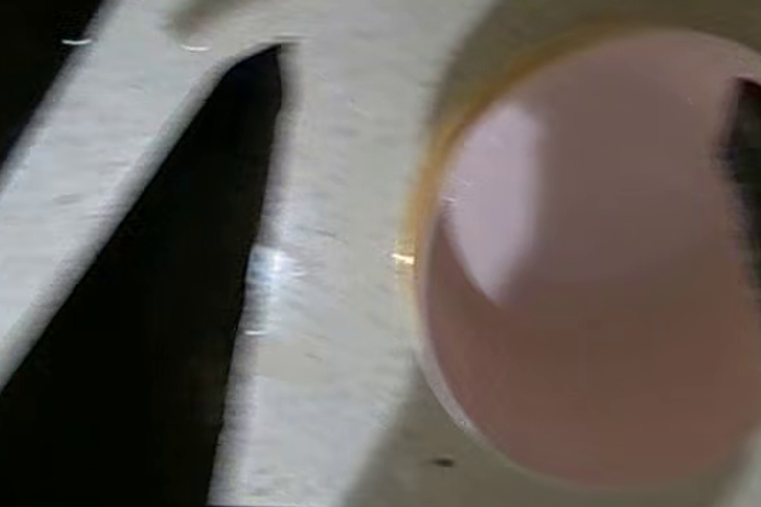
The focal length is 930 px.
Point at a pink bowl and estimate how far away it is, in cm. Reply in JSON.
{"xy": [598, 346], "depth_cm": 30.3}
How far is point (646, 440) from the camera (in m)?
0.304
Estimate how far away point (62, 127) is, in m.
0.278
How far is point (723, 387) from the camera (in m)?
0.299
